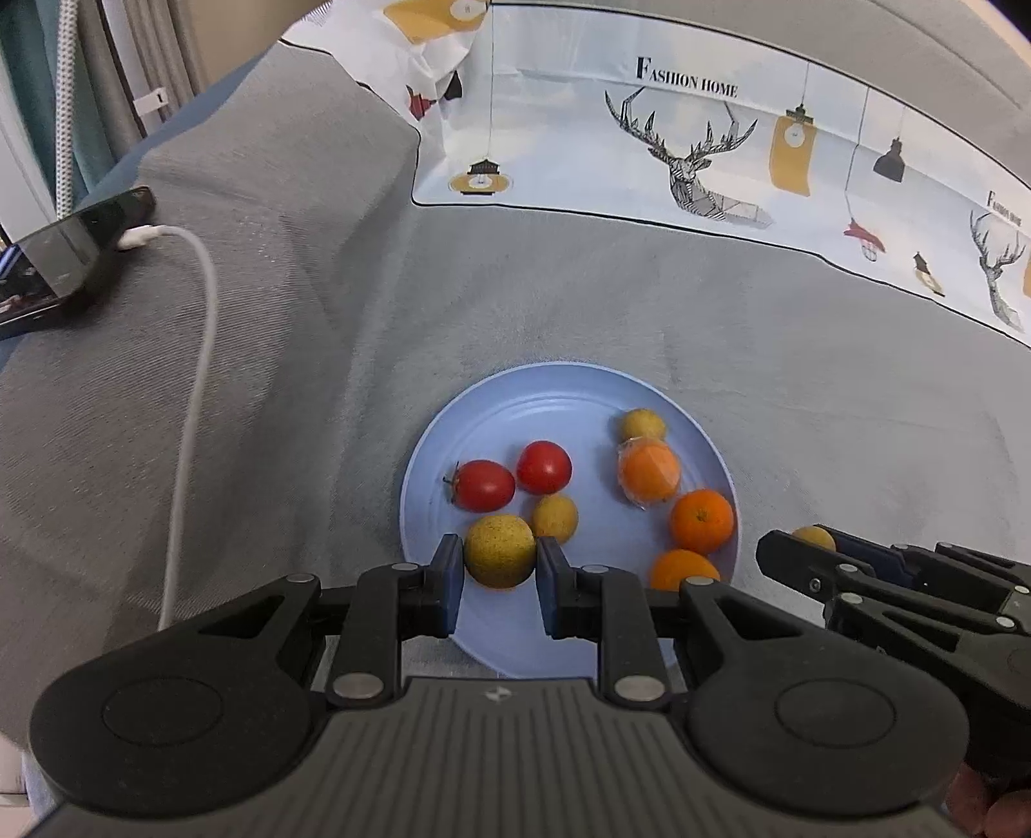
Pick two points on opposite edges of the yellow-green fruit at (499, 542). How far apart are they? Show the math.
Actual size: about 2.3 cm
Edge pixels: (499, 514), (501, 589)
Size in the image = sqrt((501 - 499)^2 + (589 - 514)^2) = 75 px
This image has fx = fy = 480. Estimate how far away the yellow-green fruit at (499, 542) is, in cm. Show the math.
Distance from the camera = focal length * actual size / size in the image = 480 * 2.3 / 75 = 14.7 cm
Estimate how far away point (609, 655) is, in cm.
6.8
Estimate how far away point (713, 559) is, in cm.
25.4
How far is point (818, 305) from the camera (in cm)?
38.9
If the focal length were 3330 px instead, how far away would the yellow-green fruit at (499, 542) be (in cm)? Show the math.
Distance from the camera = focal length * actual size / size in the image = 3330 * 2.3 / 75 = 102.1 cm
